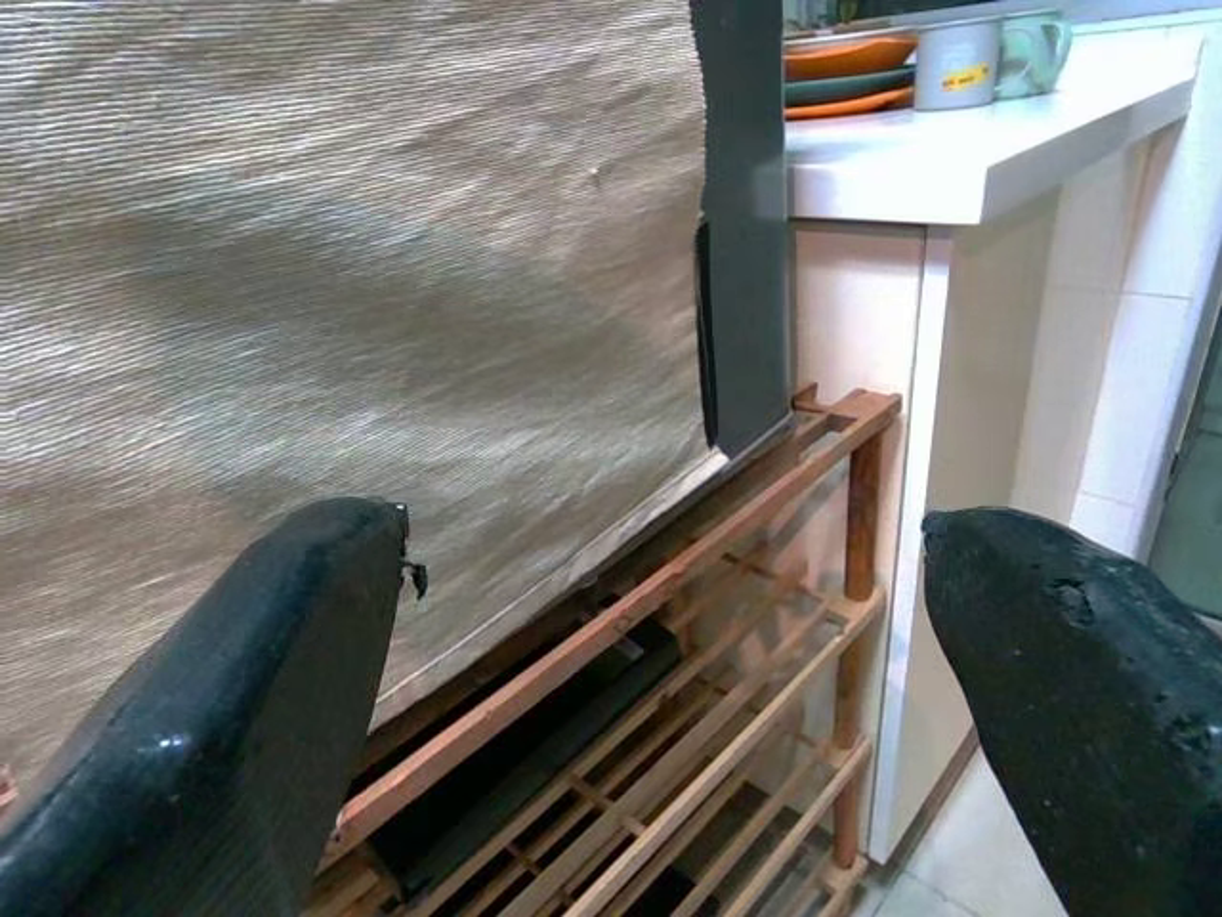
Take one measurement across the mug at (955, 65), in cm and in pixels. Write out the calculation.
Physical size ≈ 8.3 cm
Edges: (917, 65), (997, 65)
Apparent size = 997 − 917 = 80 px
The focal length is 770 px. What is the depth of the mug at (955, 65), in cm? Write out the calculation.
Depth = focal length × physical size / apparent size = 770 × 8.3 / 80 = 79.9 cm
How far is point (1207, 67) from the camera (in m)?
0.841
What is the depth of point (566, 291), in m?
0.319
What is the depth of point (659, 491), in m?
0.405
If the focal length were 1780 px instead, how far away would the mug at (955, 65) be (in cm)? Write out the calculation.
Depth = focal length × physical size / apparent size = 1780 × 8.3 / 80 = 184.7 cm
